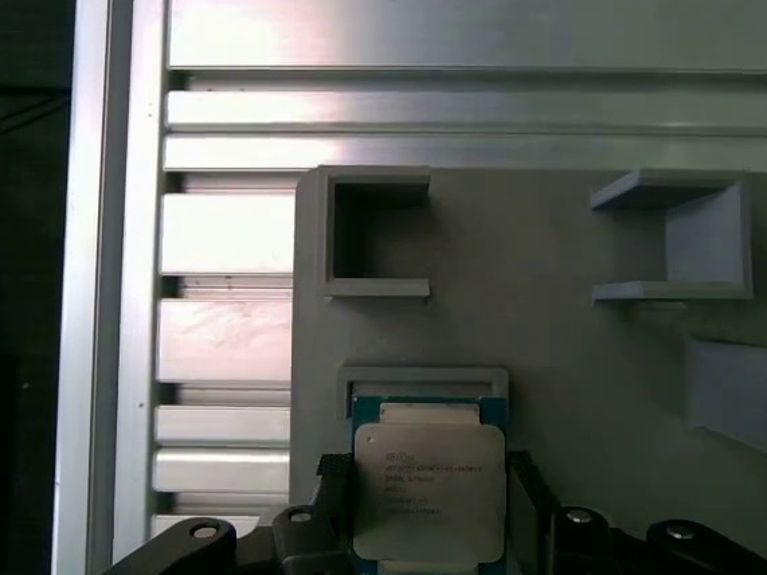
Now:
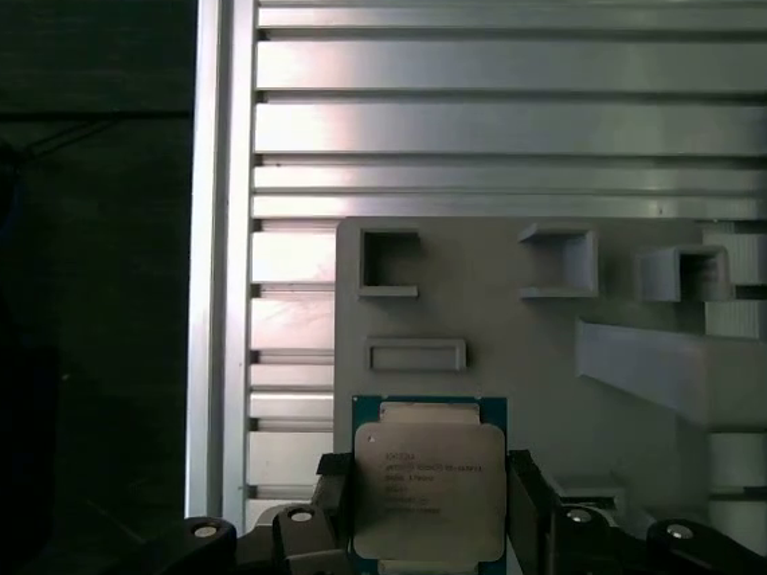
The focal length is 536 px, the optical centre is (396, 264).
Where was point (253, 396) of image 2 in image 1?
[160, 457]
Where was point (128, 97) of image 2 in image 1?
hidden
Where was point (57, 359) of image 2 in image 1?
[15, 364]
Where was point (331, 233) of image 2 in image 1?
[289, 195]
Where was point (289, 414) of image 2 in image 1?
[218, 486]
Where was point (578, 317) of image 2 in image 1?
[688, 334]
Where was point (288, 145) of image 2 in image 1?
[223, 58]
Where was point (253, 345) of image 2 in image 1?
[162, 375]
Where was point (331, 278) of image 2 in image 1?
[287, 267]
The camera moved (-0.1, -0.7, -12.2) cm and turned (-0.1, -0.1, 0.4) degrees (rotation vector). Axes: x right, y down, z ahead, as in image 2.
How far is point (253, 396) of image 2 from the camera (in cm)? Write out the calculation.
Match in image 1: (160, 457)
Lens distortion: small
Without the rotation = (160, 457) rotated by (0.1, 0.1, -0.4) degrees = (163, 457)
Shift in x = 163 - 253 = -90 px
Pixels from centre = 163 - 396 = -233 px
Depth = (focal length * move right - pixels from centre * move ahead) / shift = (536 * (-0.1) - (-233) * (-12.2)) / (-90) = (-53.6 - 2842.6) / (-90) = -2896.2 / (-90) = 32.2 cm
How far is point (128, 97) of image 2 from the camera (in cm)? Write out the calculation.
Match in image 1: hidden, so can't triangulate
Depth by eye ~ 121.4 cm
